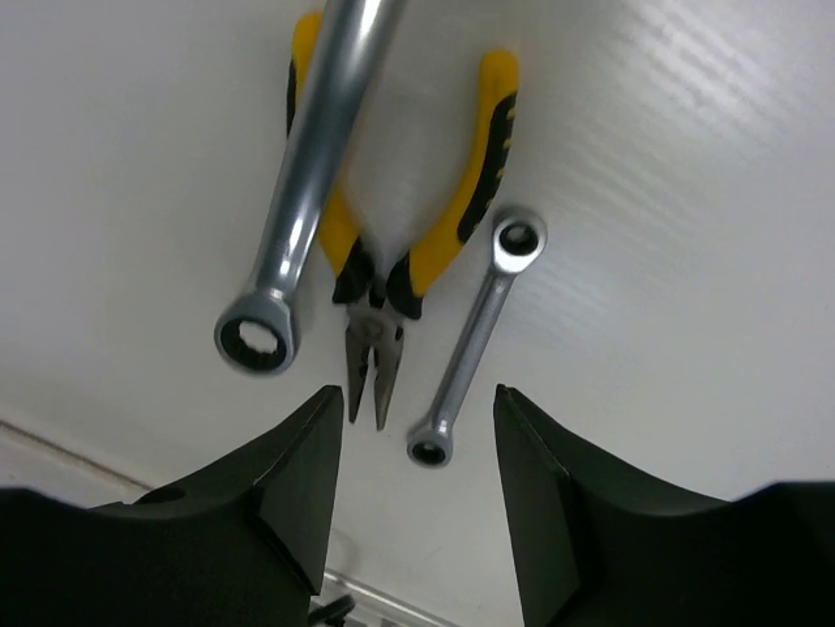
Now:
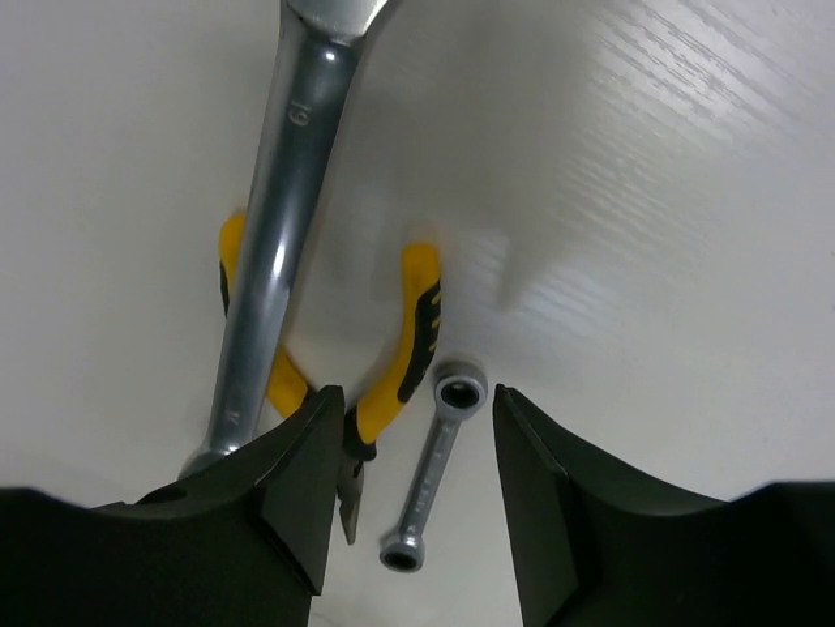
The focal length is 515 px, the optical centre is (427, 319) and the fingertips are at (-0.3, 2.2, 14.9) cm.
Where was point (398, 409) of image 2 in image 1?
[455, 252]
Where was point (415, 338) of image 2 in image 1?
[485, 159]
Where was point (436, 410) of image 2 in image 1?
[490, 262]
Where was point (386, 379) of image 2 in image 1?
[446, 215]
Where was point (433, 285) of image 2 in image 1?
[511, 93]
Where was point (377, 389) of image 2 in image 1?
[434, 230]
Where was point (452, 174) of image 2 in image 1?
out of view
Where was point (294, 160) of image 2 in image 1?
out of view
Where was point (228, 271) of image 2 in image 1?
[299, 74]
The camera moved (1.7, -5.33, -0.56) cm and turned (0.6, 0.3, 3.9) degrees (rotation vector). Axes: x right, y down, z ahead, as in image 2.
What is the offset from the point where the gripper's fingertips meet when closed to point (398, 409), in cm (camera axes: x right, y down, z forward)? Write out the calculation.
Same point in image 1: (455, 252)
Lens distortion: small
With the camera's turn undone = (455, 252) rotated by (-0.6, -0.3, -3.9) degrees = (448, 256)
Disparity in y = 256 - 409 = -153 px
Pixels from centre = 256 - 319 = -63 px
Depth = (focal length * move down - pixels from centre * move ahead) / disparity = (515 * (-5.33) - (-63) * (-0.56)) / (-153) = (-2744.95 - 35.28) / (-153) = -2780.23 / (-153) = 18.2 cm
Right of the camera = (x - centre x) * depth / focal length = (398 - 427) * 18.2 / 515 = -1.0 cm
Down from the camera = (y - centre y) * depth / focal length = (409 - 319) * 18.2 / 515 = 3.2 cm
From the fingertips = (right, down, depth) - fingertips = (-1.0, 3.2, 18.2) - (-0.3, 2.2, 14.9) = (-0.7, 1.0, 3.3) cm
Would closing now pinch that exact spot? no
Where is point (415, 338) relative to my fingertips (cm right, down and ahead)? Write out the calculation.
Same point in image 1: (485, 159)
Lens distortion: small
With the camera's turn undone = (485, 159) rotated by (-0.6, -0.3, -3.9) degrees = (471, 162)
Disparity in y = 162 - 338 = -176 px
Pixels from centre = 162 - 319 = -157 px
Depth = (focal length * move down - pixels from centre * move ahead) / disparity = (515 * (-5.33) - (-157) * (-0.56)) / (-176) = (-2744.95 - 87.92) / (-176) = -2832.87 / (-176) = 16.1 cm
Right of the camera = (x - centre x) * depth / focal length = (415 - 427) * 16.1 / 515 = -0.4 cm
Down from the camera = (y - centre y) * depth / focal length = (338 - 319) * 16.1 / 515 = 0.6 cm
From the fingertips = (right, down, depth) - fingertips = (-0.4, 0.6, 16.1) - (-0.3, 2.2, 14.9) = (-0.1, -1.6, 1.2) cm
Would closing now pinch that exact spot? no
